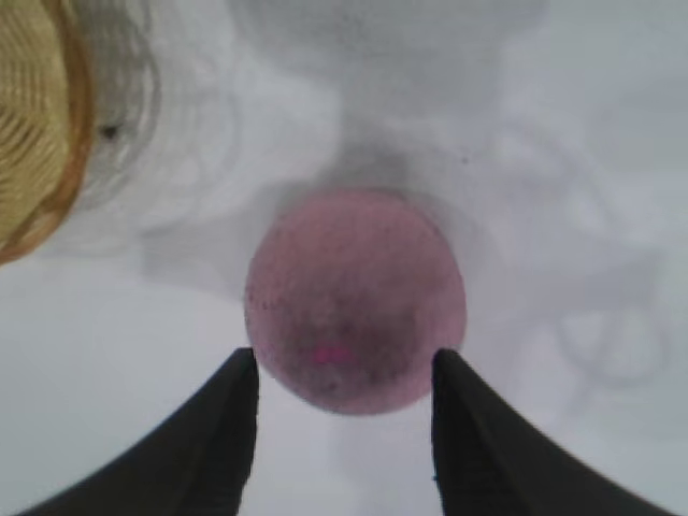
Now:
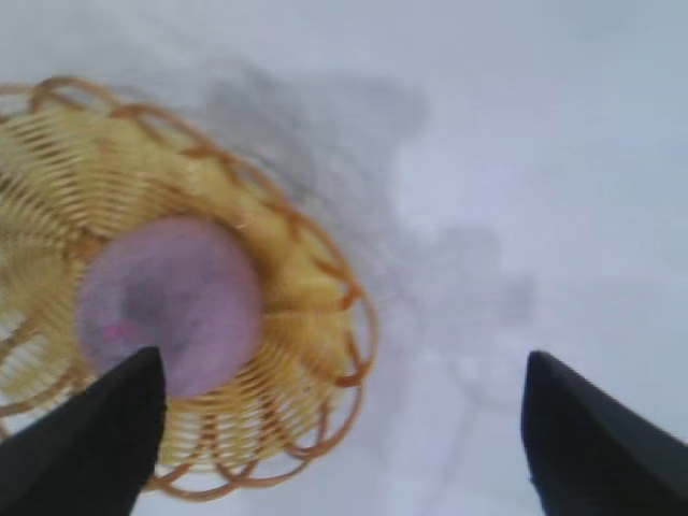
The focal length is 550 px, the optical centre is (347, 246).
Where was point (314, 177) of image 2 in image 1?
out of view
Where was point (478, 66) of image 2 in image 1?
out of view
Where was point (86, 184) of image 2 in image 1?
out of view
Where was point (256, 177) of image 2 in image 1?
out of view
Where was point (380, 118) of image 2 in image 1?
out of view
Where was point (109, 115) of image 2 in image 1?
out of view
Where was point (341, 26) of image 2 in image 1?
out of view
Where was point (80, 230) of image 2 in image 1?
out of view
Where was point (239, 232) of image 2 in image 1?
out of view
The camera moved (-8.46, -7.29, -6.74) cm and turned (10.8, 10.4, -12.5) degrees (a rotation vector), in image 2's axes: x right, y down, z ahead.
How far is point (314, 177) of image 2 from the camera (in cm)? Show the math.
Same point in image 1: out of view, so can't triangulate
Depth ≈ 20.9 cm
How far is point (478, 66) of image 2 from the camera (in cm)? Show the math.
Same point in image 1: out of view, so can't triangulate
Depth ≈ 20.7 cm
